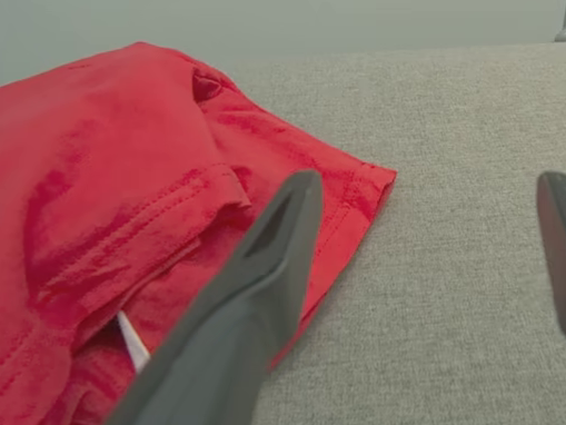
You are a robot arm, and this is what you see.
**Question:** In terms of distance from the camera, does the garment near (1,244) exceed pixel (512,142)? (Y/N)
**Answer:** N

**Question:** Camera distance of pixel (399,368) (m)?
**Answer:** 0.191

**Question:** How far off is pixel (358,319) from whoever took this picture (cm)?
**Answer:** 20.9

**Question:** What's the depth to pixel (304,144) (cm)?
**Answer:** 25.1

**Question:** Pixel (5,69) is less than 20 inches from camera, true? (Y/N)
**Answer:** N

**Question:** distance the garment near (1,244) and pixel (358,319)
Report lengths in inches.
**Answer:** 4.6

